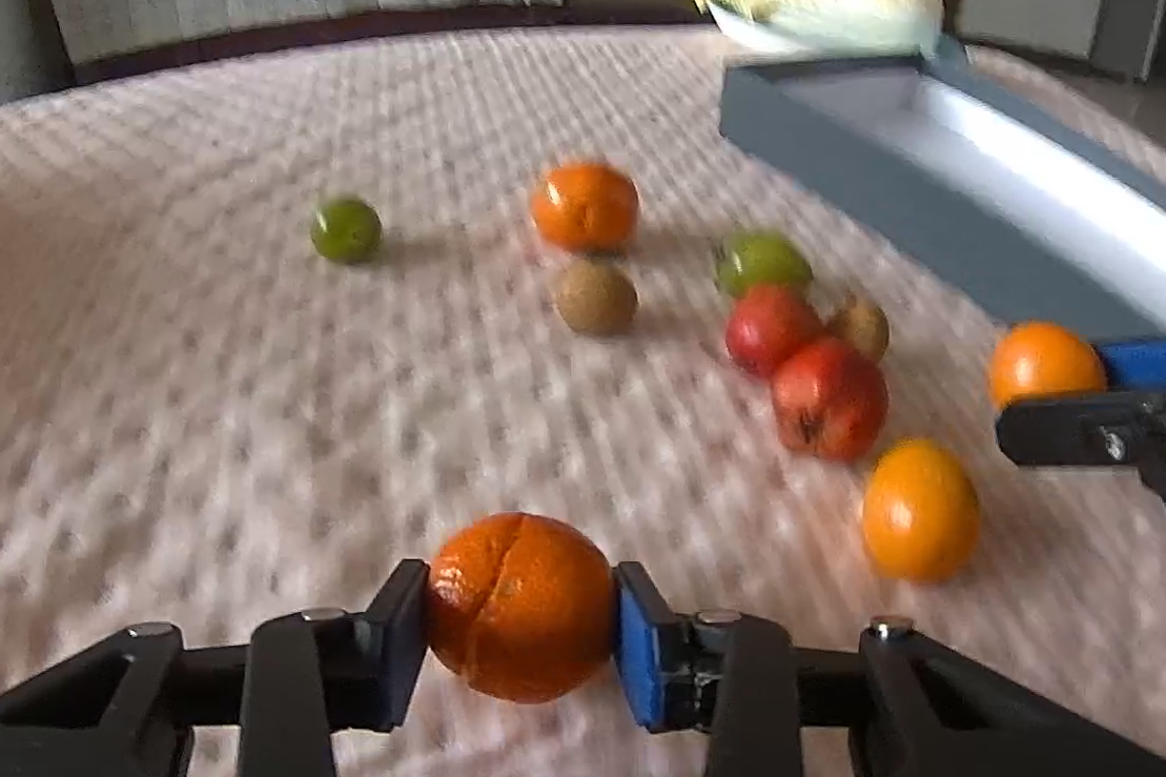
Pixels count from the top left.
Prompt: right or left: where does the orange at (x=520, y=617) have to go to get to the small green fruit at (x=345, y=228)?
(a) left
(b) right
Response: (a)

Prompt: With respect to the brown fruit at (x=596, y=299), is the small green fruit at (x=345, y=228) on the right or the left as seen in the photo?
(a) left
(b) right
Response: (a)

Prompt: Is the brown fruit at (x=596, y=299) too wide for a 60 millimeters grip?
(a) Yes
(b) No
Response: (b)

